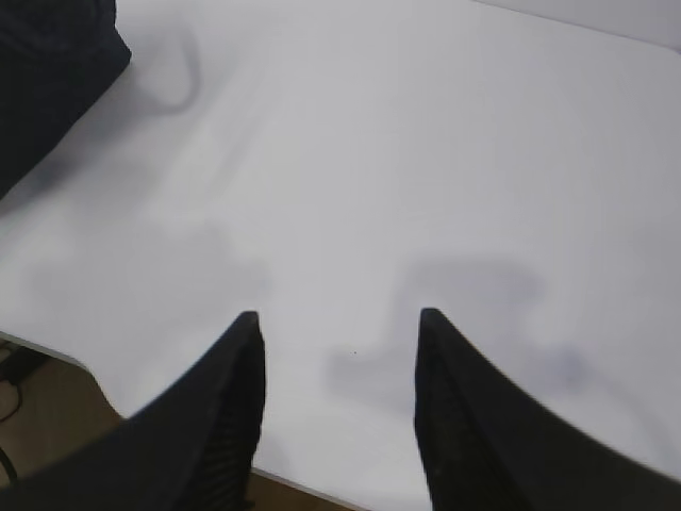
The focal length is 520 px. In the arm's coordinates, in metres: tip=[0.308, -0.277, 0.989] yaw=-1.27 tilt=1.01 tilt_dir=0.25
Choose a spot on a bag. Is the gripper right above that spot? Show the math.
Bag: at (48, 75)
Where the gripper would land: (304, 489)
Error right in the picture ≈ -0.203 m
Error up in the picture ≈ 0.285 m
Picture right, in the arm's axes = (cos(yaw), sin(yaw)) = (cos(-1.27), sin(-1.27)) = (0.296, -0.955)
Picture up, in the arm's axes = (-sin(yaw), cos(yaw)) = (0.955, 0.296)
Move = error right * picture right + error up * picture up = -0.203 * (0.296, -0.955) + 0.285 * (0.955, 0.296) = (0.212, 0.278) m
Target = tip + move = (0.308, -0.277) + (0.212, 0.278) = (0.520, 0.001) m
Length of the move = sqrt(0.212^2 + 0.278^2) = 0.350 m
Lined up (within 0.02 m)? 0.350 >= 0.02, so no
